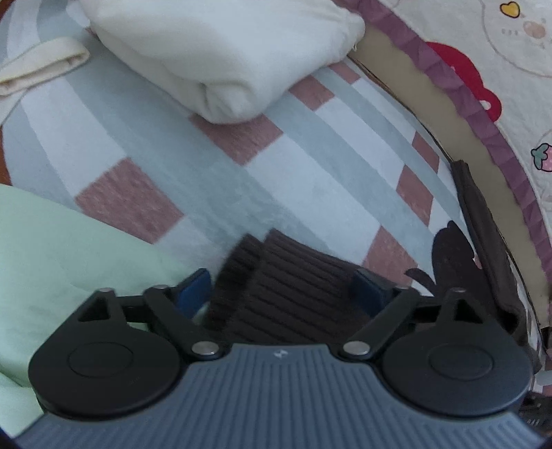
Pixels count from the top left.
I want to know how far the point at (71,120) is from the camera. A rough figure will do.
159 millimeters
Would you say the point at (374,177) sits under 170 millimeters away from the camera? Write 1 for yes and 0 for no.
0
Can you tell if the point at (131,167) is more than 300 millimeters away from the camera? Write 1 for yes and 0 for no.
0
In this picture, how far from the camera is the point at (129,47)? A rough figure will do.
170 millimeters
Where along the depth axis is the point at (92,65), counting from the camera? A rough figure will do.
186 millimeters
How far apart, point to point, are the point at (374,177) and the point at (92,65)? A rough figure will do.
349 millimeters
